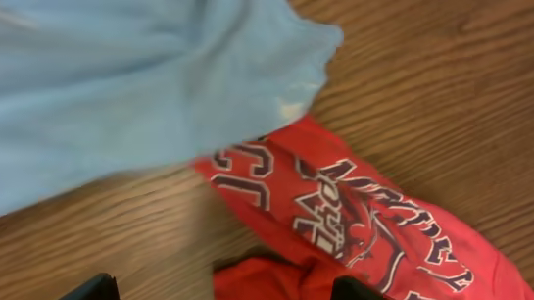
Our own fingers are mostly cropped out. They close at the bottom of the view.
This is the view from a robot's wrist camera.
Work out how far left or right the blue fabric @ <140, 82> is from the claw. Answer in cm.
7.0 left

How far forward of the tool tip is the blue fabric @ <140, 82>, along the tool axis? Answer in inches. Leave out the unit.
7.9

